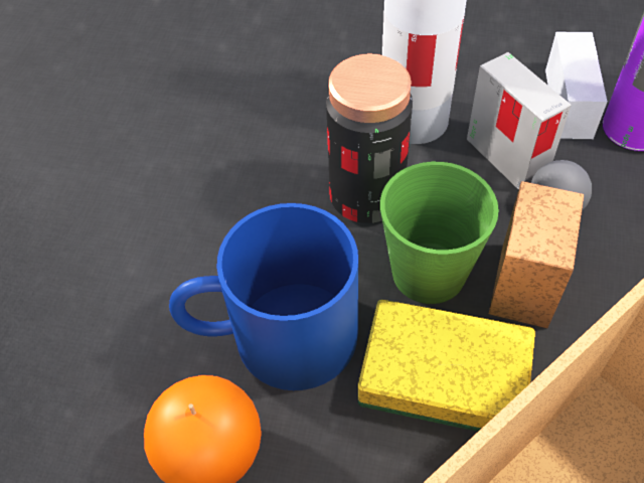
### Depth of point [375, 343] from the viewer? Round it.
19 in

### Depth of point [468, 324] from the viewer? Round it.
20 in

### Depth of the cup at [436, 222] from the viewer? Round it.
22 in

### Depth of point [130, 97] from the viewer? Round it.
27 in

### Depth of point [541, 457] from the viewer? Round it.
19 in

### Depth of point [193, 411] from the viewer? Round it.
17 in

### checking depth order, point [495, 43] or point [284, 329] nearer the camera?
point [284, 329]

